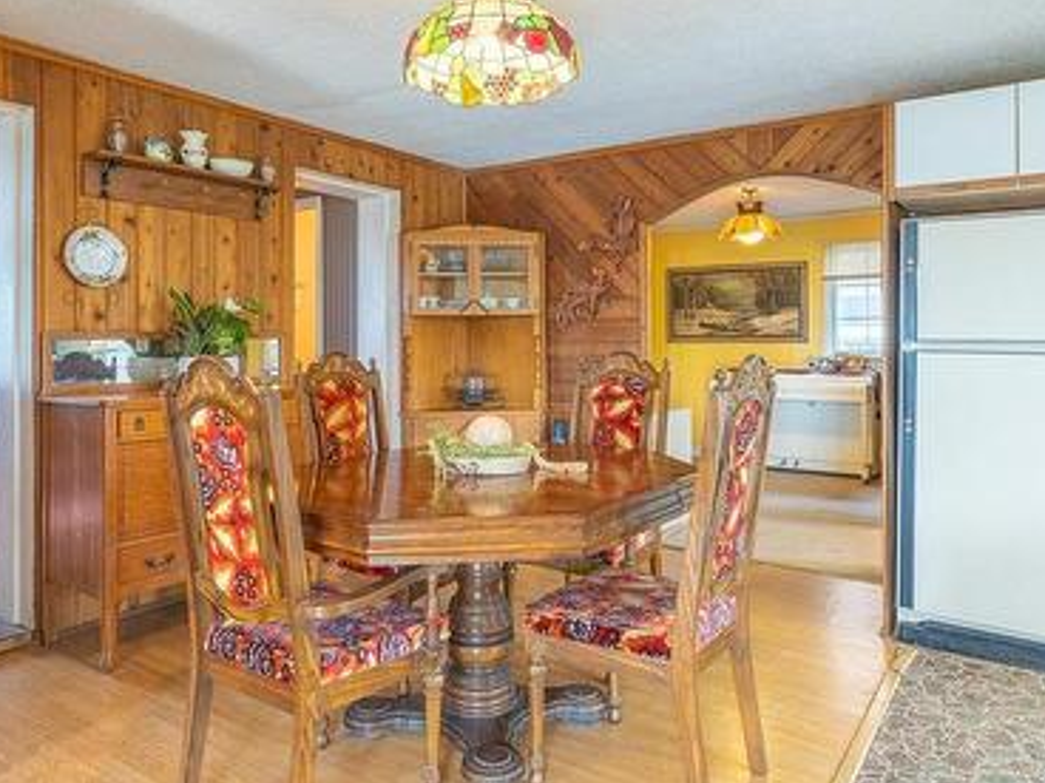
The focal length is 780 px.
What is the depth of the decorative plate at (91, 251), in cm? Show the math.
Edge pixels: (61, 255), (129, 255)
Real size ≈ 27.5 cm
Size in pixels = 129 - 61 = 68 px
Depth = focal length · real size / size in pixels = 780 · 27.5 / 68 = 315.4 cm
